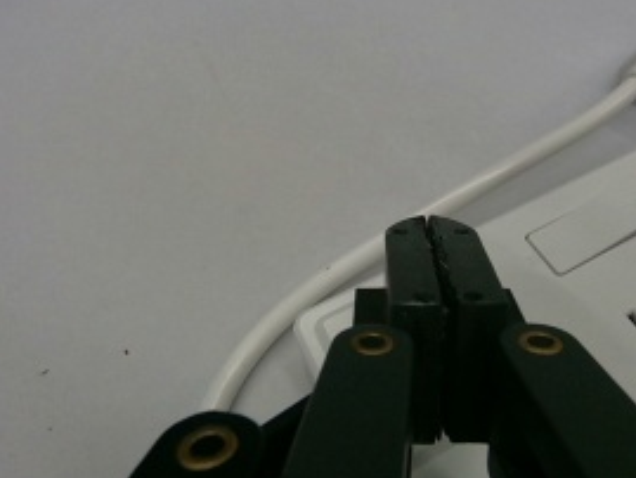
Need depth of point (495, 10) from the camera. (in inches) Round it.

9 inches

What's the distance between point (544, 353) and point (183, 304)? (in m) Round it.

0.12 metres

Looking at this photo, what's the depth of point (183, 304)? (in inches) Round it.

6 inches

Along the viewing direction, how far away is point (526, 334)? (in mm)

68 millimetres

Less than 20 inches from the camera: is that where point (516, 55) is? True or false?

true

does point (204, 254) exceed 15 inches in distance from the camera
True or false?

false

